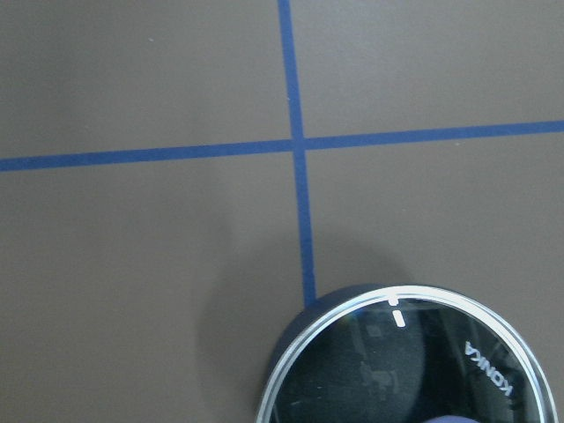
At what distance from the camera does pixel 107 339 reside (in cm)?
30.9

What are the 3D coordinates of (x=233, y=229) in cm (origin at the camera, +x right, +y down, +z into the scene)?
(-3.8, 1.3, 32.4)

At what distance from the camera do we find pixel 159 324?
1.028 feet

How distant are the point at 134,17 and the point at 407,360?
341 millimetres

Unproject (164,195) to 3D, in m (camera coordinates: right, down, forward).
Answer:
(-0.093, -0.014, 0.323)

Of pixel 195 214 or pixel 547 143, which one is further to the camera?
pixel 547 143

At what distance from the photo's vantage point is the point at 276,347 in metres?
0.32

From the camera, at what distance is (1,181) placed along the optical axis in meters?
0.31

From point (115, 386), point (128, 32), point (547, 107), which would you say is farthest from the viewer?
point (547, 107)

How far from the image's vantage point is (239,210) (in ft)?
1.07

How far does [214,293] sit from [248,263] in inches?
1.36

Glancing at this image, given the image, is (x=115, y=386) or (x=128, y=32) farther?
(x=128, y=32)

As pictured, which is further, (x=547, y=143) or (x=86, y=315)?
(x=547, y=143)

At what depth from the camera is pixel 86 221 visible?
1.037 ft

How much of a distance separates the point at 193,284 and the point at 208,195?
7.1 cm

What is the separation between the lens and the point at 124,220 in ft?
1.04

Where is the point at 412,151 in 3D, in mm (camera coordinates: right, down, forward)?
(109, -52, 342)

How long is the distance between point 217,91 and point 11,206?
18.2cm

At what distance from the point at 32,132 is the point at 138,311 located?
16.3cm

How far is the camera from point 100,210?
0.32 m

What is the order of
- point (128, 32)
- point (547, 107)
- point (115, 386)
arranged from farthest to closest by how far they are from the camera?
point (547, 107), point (128, 32), point (115, 386)

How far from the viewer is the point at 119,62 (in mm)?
330

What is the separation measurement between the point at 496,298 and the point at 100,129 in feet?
1.14
